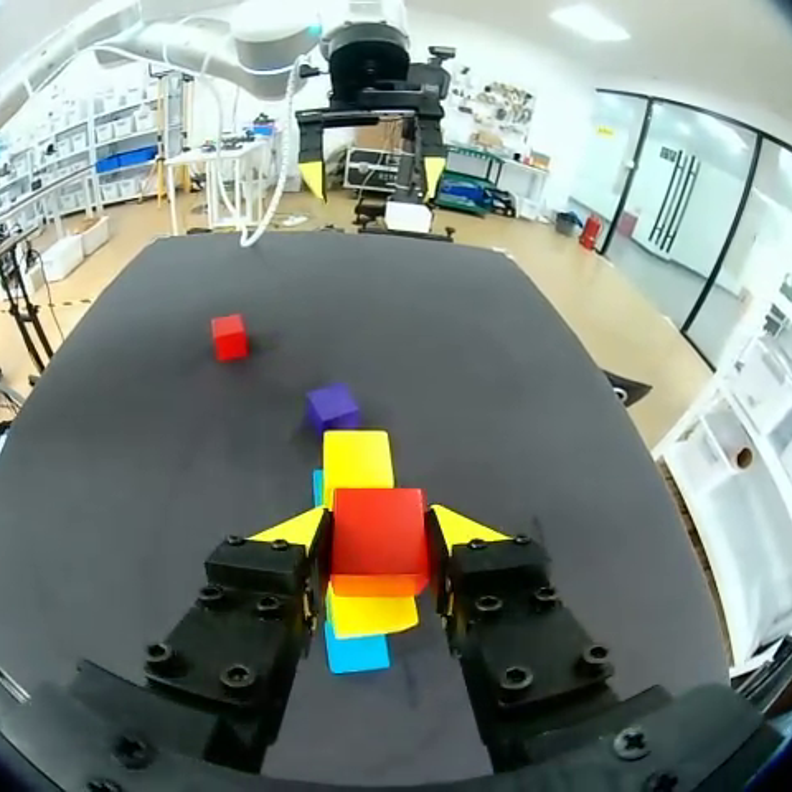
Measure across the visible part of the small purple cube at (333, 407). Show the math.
Physical size ≈ 3.7 cm
Edge pixels: (307, 411), (356, 404)
Size in the image = √((356 - 307)² + (411 - 404)²) = 49 px
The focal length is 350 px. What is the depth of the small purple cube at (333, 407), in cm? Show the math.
Depth = focal length × physical size / size in the image = 350 × 3.7 / 49 = 26.4 cm
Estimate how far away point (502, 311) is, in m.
0.45
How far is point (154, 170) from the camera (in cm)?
279.2
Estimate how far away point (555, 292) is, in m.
2.40
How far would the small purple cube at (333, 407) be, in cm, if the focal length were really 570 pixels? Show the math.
Depth = focal length × physical size / size in the image = 570 × 3.7 / 49 = 43.0 cm
